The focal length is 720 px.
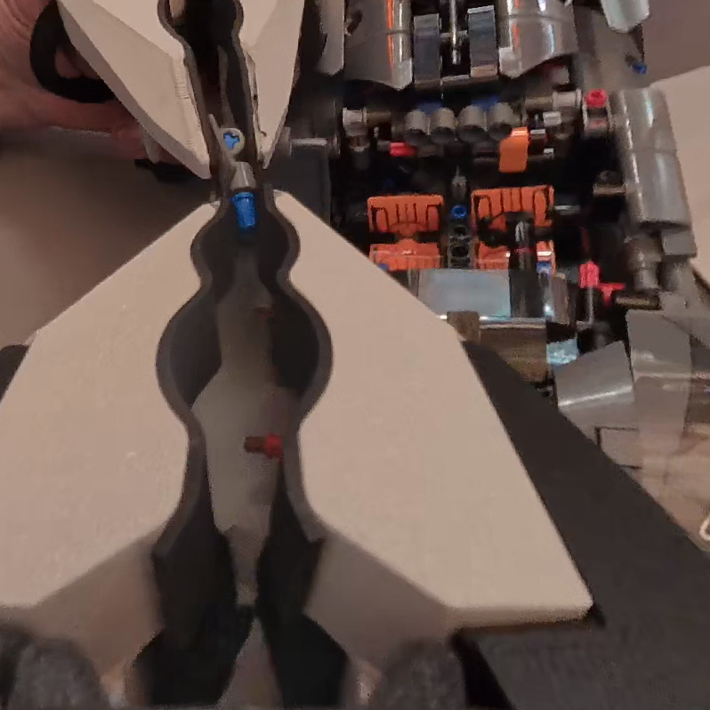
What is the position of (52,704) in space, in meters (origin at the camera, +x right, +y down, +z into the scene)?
(-0.024, 0.027, 0.056)

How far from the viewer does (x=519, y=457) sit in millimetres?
84

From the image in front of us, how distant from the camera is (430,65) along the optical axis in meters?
0.214

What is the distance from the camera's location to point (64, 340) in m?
0.090

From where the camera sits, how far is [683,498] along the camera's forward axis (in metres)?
0.169

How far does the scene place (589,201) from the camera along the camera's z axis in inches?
8.97

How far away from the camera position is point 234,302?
0.260 metres

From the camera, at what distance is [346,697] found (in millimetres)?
186

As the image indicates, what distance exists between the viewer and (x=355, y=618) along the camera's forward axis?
0.246 ft

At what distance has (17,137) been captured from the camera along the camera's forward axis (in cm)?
32.8
